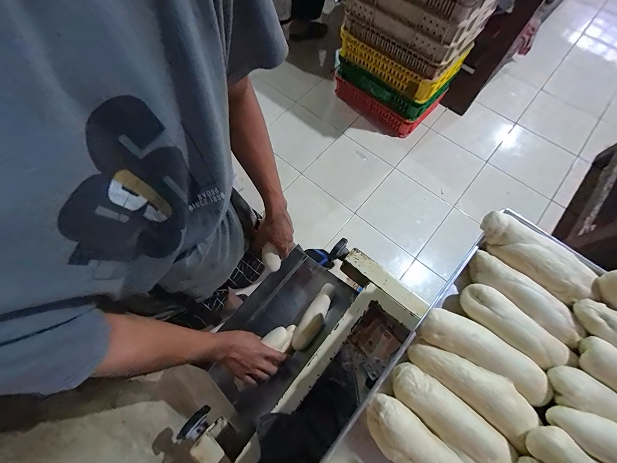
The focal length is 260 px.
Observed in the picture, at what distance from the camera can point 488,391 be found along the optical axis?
29.0cm

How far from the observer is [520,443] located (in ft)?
0.927

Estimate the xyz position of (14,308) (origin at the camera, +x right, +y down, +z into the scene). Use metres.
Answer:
(-0.228, 0.060, 0.204)

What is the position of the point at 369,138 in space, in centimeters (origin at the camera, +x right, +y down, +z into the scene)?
(39.1, -59.1, 167.5)

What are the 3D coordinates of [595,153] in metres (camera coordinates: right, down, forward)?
(1.969, -0.533, 1.802)

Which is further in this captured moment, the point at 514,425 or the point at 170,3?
the point at 514,425

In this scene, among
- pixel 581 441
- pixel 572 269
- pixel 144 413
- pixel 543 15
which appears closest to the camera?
pixel 581 441

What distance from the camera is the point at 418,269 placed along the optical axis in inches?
54.08

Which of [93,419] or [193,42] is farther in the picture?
[93,419]

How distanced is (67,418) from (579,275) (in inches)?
32.14

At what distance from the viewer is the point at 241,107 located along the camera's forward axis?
0.411 meters

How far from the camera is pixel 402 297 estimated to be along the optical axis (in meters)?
0.555

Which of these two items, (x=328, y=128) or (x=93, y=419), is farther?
(x=328, y=128)

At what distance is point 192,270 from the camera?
43.5cm

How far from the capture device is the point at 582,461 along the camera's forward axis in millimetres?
256

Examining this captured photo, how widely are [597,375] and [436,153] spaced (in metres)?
1.575

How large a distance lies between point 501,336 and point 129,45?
1.545 ft

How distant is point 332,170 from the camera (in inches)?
68.00

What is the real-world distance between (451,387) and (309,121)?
1.709 meters

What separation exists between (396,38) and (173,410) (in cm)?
172.5

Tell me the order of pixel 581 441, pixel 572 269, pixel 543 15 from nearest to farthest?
pixel 581 441, pixel 572 269, pixel 543 15

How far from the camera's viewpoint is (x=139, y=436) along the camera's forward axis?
0.550 m

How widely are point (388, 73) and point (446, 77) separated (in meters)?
0.336
